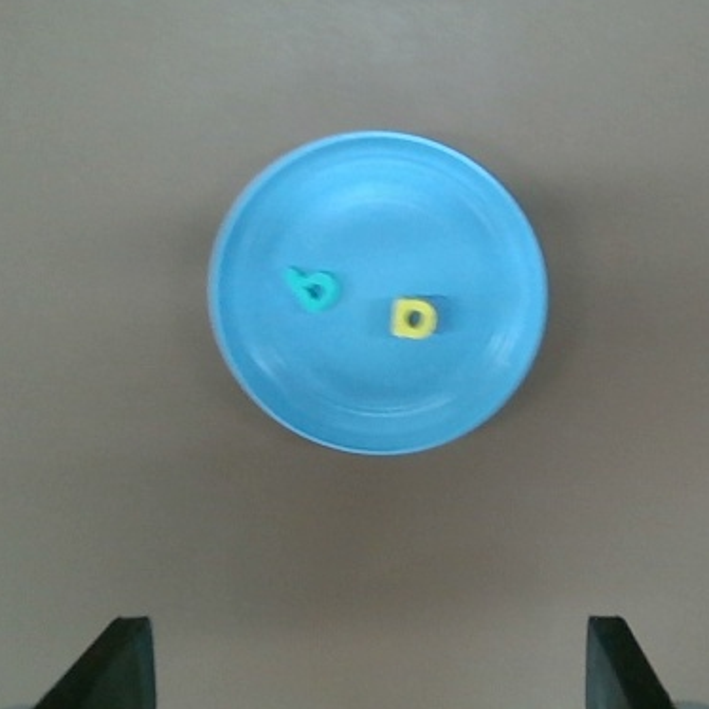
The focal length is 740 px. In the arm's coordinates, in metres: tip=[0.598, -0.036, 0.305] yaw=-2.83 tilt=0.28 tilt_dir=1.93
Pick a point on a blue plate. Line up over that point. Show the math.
Blue plate: pixel (378, 285)
Going straight down, the gripper lands at: (393, 278)
Offset right in the picture ≈ -0.010 m
Offset up in the picture ≈ -0.004 m
Picture right, in the arm's axes = (cos(yaw), sin(yaw)) = (cos(-2.83), sin(-2.83)) = (-0.952, -0.307)
Picture up, in the arm's axes = (-sin(yaw), cos(yaw)) = (0.307, -0.952)
Move = offset right · picture right + offset up · picture up = -0.010 · (-0.952, -0.307) + (-0.004) · (0.307, -0.952) = (0.008, 0.007) m
Goal = tip + move = (0.598, -0.036) + (0.008, 0.007) = (0.606, -0.029) m
Length of the move = √(0.008² + 0.007²) = 0.011 m
Lined up before the move (within 0.02 m)? 0.011 < 0.02, so yes
